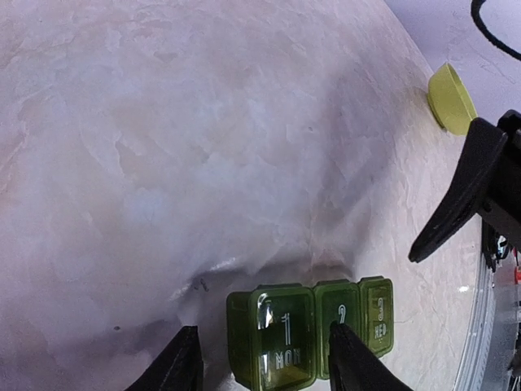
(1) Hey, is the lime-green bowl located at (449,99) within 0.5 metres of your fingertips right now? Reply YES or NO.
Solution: YES.
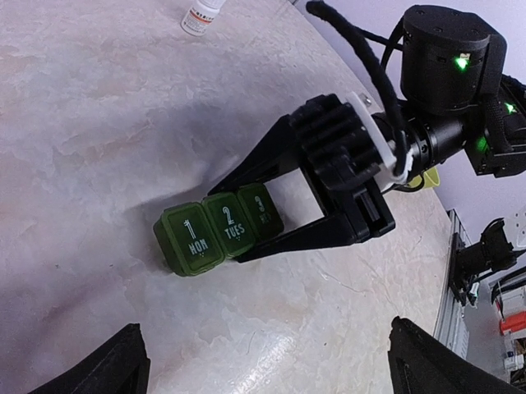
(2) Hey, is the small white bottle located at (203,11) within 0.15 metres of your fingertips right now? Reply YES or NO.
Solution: NO.
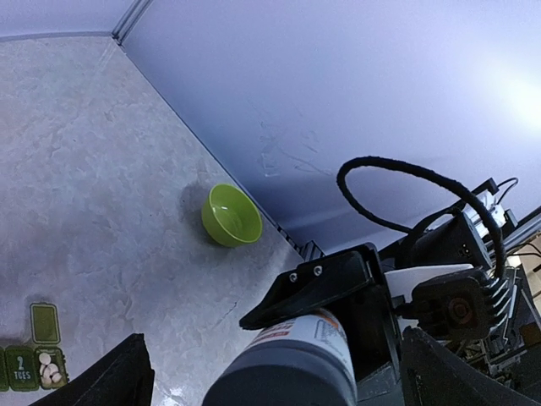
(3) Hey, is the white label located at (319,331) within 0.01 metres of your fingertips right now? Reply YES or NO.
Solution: NO.
